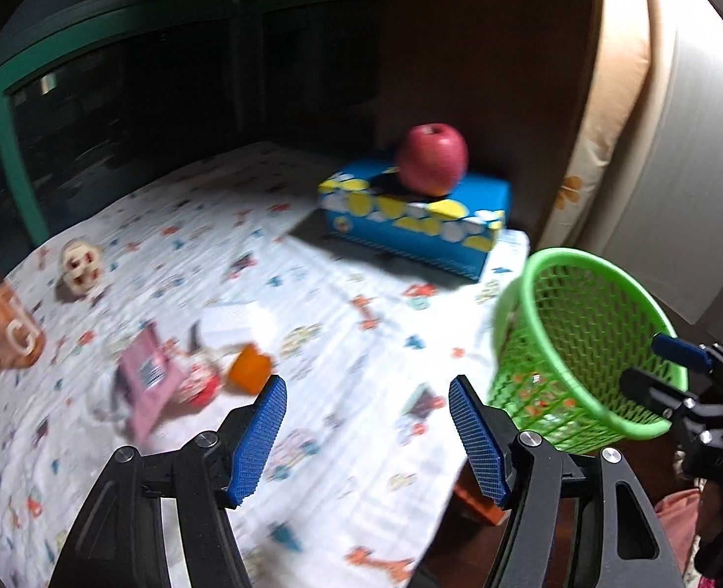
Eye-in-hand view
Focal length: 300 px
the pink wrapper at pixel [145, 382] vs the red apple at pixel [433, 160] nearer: pink wrapper
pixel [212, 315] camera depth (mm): 287
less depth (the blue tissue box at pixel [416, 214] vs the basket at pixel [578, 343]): blue tissue box
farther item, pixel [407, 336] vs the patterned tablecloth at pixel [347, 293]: patterned tablecloth at pixel [347, 293]
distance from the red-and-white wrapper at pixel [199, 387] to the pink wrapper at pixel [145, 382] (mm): 50
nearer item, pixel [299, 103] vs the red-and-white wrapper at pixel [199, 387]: red-and-white wrapper at pixel [199, 387]
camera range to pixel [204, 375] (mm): 226
